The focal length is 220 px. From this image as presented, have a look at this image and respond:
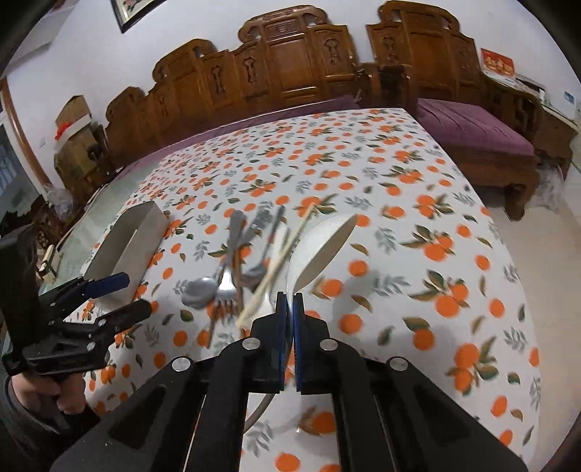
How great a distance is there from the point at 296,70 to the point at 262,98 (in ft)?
0.863

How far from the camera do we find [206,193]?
414 millimetres

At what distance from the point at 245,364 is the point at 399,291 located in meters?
0.175

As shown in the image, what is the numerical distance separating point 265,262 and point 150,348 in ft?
0.605

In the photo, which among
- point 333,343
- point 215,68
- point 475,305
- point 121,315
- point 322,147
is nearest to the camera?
point 333,343

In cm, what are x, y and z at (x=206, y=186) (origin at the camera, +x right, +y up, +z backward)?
(-17.3, 12.2, -43.4)

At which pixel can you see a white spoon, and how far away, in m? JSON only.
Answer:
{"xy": [320, 250], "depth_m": 0.126}

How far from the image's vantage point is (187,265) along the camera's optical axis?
293mm

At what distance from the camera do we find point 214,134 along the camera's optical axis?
3.595 feet

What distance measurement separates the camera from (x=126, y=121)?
1.276 meters

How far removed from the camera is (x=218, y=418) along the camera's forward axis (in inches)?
1.76

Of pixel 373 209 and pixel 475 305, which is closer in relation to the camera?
pixel 475 305

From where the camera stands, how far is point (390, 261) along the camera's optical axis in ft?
0.717

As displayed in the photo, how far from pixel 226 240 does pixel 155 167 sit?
2.065 feet

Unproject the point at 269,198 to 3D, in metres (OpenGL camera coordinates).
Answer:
(-0.031, 0.072, -0.344)

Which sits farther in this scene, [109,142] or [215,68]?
[109,142]

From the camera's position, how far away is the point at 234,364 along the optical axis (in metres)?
0.067

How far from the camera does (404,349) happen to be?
15.8cm
